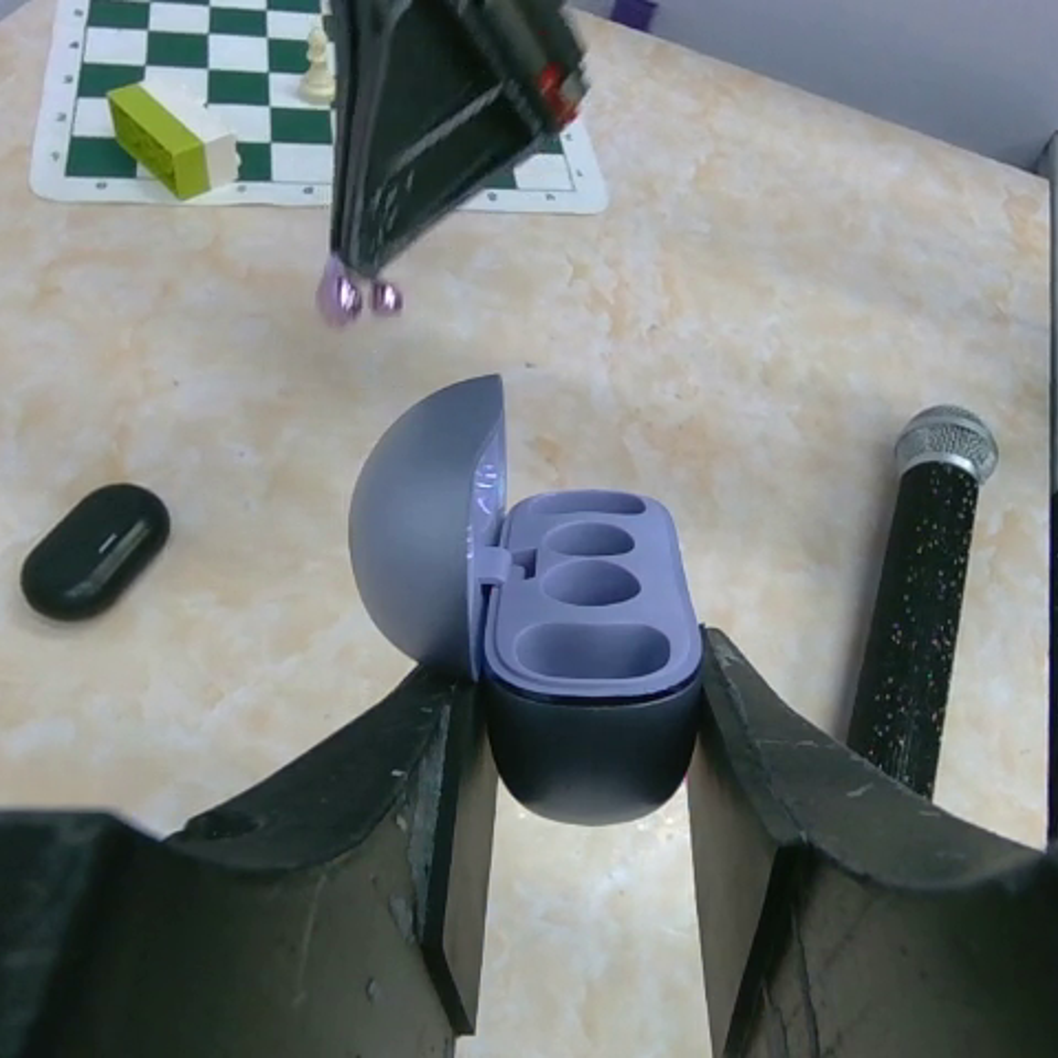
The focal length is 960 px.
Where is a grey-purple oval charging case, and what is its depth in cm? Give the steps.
Position in the image: (530, 596)
Edge pixels: (401, 418), (684, 768)
Span in pixels = √((684 - 401)² + (768 - 418)²) = 450 px
Physical span ≈ 5.6 cm
Distance = focal length · physical span / span in pixels = 960 · 5.6 / 450 = 11.9 cm
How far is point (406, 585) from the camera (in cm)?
10.9
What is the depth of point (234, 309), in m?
0.503
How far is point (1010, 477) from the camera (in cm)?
54.8
